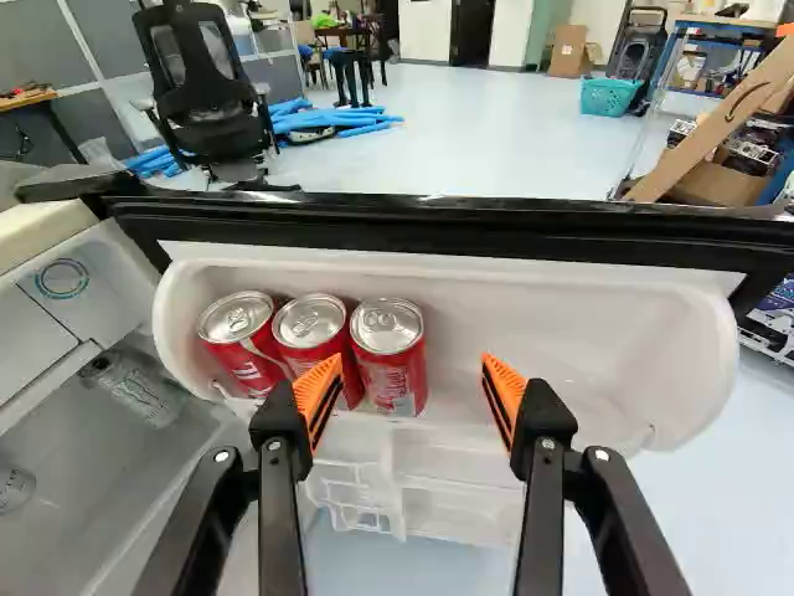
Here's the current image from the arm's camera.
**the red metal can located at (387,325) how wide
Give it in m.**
0.046 metres

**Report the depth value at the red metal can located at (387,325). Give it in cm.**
20.8 centimetres

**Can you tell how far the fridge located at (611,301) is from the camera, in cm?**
20.4 centimetres

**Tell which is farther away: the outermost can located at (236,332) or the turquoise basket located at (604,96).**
the turquoise basket

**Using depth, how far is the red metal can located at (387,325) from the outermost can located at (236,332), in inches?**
4.2 inches

